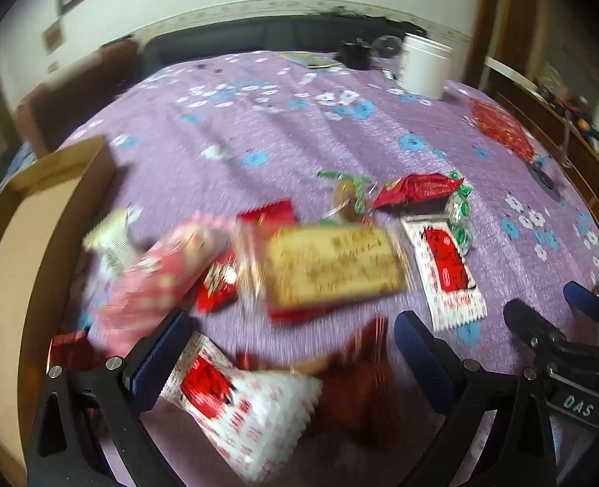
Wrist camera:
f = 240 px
lens-to-pixel x=265, y=264 distance:
10.0 centimeters
pixel x=265, y=264 ↔ pixel x=258, y=357 distance:
4.3 centimeters
distance to pixel x=202, y=174 minus distance to pixel x=258, y=357:
7.1 centimeters
